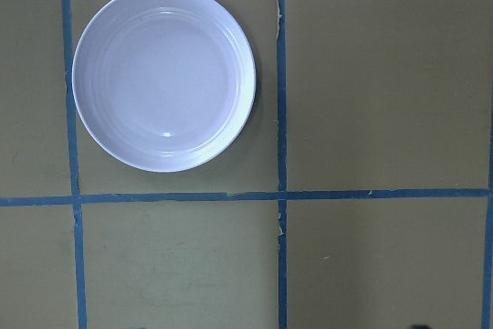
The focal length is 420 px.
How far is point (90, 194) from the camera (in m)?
0.502
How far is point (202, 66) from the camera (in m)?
0.482
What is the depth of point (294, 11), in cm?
47.7
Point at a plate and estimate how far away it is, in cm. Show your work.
Pixel: (163, 78)
Endpoints: (72, 78), (255, 78)
Size in pixels = 255 - 72 = 183 px
True size ≈ 20.1 cm
Depth = focal length * true size / size in pixels = 420 * 20.1 / 183 = 46.1 cm
